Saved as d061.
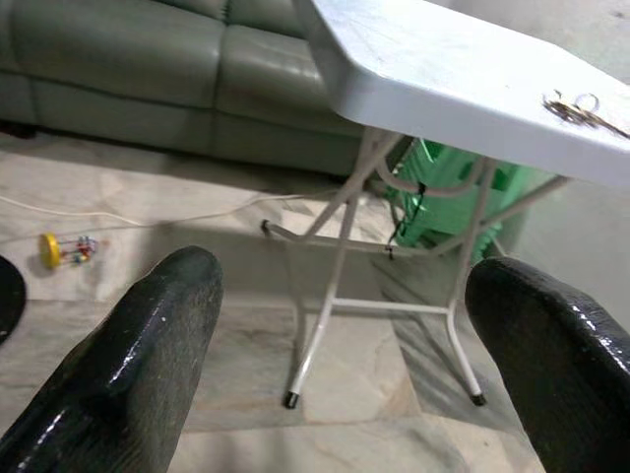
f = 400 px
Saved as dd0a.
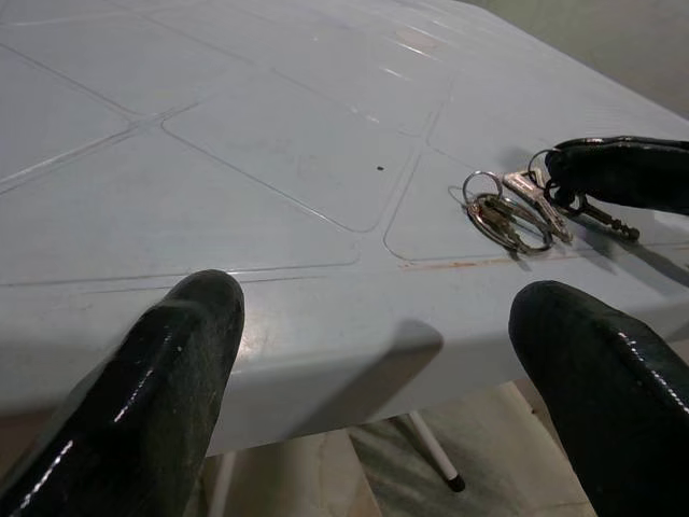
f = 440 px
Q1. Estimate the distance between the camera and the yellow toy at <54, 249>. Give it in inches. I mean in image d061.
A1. 34.4 inches, roughly.

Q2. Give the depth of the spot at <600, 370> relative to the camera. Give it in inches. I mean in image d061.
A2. 2.4 inches from the camera.

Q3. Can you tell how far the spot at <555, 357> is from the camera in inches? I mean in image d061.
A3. I'd say 2.7 inches.

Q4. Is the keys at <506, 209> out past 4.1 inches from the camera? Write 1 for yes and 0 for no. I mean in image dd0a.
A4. 1

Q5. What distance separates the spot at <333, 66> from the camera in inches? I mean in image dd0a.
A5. I'd say 12.5 inches.

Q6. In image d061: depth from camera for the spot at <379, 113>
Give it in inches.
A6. The spot at <379, 113> sits about 12.8 inches away.

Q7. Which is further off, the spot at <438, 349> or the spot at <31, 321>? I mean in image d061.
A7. The spot at <438, 349>, it's more distant.

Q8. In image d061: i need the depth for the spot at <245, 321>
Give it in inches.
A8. Maybe 37.7 inches.

